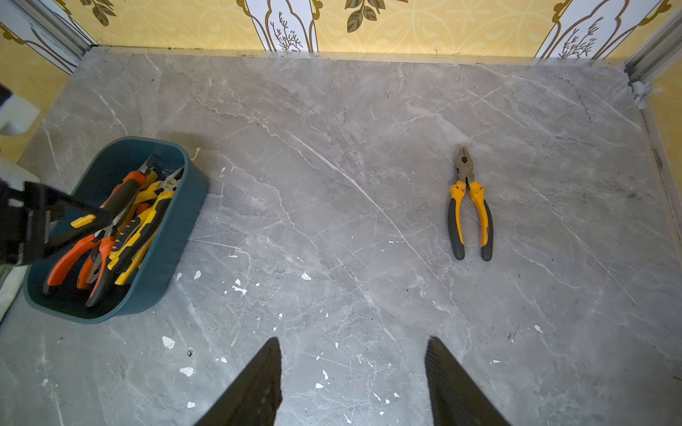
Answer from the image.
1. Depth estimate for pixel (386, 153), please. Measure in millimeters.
roughly 409 mm
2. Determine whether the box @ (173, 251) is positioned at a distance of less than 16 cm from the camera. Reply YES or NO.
NO
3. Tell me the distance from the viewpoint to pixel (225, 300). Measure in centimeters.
roughly 34.9 cm
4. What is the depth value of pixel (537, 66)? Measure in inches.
roughly 17.7 in
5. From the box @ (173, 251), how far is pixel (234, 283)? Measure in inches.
roughly 3.9 in
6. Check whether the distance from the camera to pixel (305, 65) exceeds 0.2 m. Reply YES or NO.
YES
